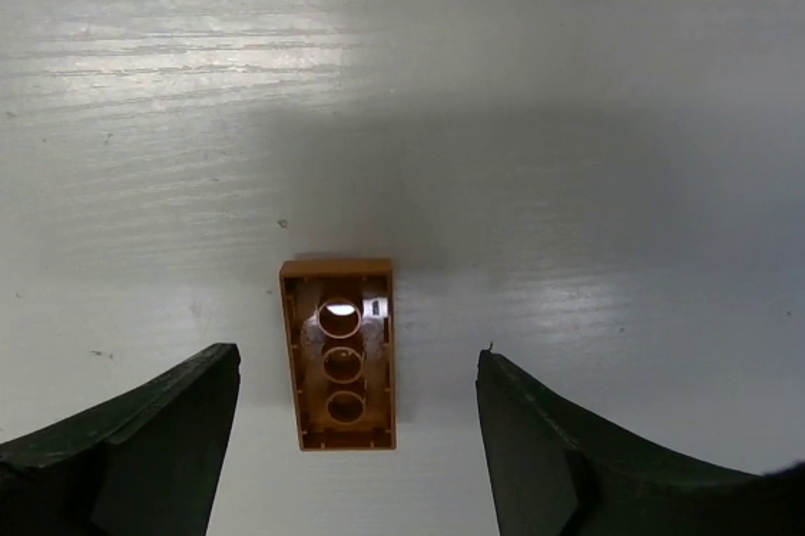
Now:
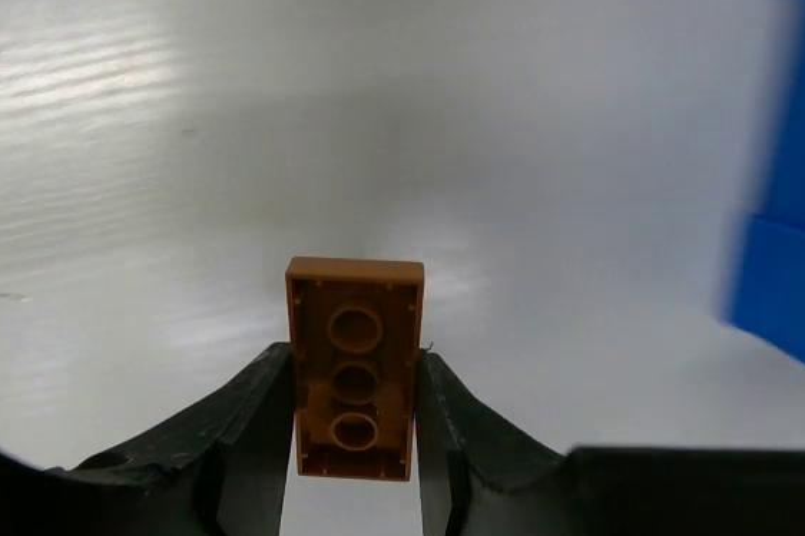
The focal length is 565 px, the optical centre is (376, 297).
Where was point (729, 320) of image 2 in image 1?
out of view
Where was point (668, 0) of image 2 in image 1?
out of view
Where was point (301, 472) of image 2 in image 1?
moved
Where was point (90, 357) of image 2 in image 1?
hidden
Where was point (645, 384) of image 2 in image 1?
out of view
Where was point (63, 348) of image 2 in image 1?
hidden
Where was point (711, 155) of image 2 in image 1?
out of view
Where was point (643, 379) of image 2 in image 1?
out of view
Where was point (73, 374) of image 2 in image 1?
hidden
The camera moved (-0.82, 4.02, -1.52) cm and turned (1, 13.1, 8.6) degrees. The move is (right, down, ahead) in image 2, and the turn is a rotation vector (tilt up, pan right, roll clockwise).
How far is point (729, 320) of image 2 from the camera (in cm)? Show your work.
Match in image 1: out of view, so can't triangulate
Depth ≈ 25.2 cm
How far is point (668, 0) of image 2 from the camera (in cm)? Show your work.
Match in image 1: out of view, so can't triangulate
Depth ≈ 19.0 cm
